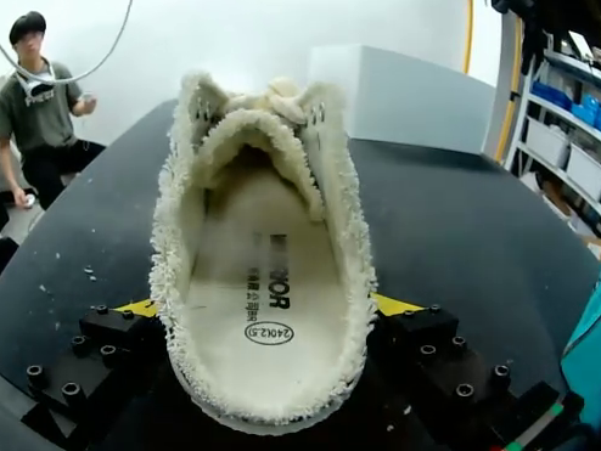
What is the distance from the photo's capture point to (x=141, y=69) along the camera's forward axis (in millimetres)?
1113

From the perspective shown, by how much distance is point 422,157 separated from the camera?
1.093ft

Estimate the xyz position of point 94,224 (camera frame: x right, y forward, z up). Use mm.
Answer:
(-160, 154, -2)

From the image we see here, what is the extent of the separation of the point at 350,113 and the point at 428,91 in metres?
0.134

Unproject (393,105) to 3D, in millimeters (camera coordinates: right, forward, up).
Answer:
(142, 334, 173)

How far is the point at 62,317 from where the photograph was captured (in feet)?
0.293

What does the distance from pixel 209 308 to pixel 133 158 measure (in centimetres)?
26.0

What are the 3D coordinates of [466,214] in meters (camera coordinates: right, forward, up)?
(0.167, 0.218, 0.007)

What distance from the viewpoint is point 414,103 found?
0.334 metres

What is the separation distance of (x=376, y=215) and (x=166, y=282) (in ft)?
0.558

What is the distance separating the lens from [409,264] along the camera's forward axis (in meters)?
0.160

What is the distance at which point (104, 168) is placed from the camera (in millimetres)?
231

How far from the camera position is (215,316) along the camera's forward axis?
85 millimetres

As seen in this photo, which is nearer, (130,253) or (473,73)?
(130,253)

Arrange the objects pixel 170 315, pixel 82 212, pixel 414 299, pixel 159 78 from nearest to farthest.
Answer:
pixel 170 315 < pixel 414 299 < pixel 82 212 < pixel 159 78

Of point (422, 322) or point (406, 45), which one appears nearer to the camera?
point (422, 322)

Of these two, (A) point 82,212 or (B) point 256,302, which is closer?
(B) point 256,302

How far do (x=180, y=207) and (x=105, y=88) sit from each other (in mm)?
1749

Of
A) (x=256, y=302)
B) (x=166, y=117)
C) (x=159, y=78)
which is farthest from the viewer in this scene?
(x=159, y=78)

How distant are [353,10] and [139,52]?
132.8cm

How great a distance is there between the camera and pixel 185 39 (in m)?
1.084

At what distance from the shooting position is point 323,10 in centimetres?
112.0

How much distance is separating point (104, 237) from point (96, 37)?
5.510ft
